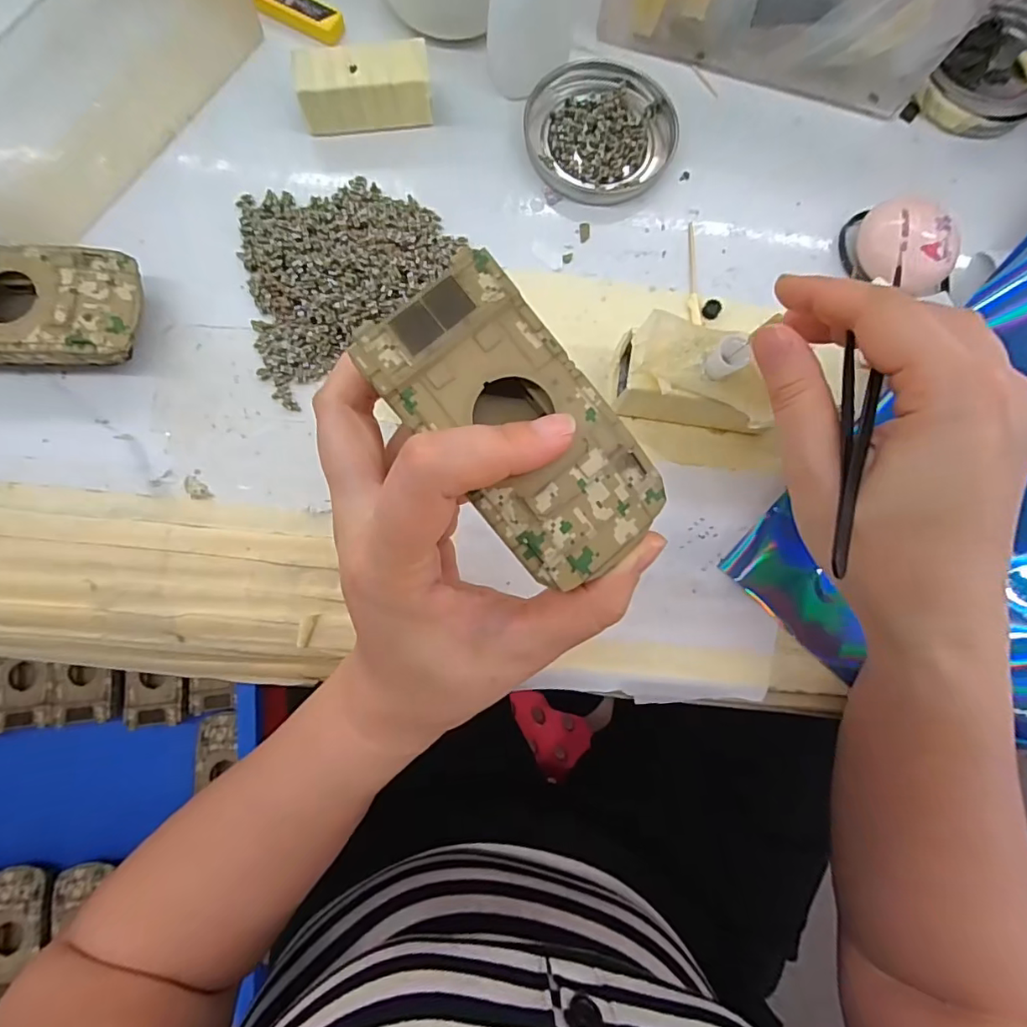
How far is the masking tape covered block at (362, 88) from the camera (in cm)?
26.8
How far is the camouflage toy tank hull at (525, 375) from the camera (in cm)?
16.6
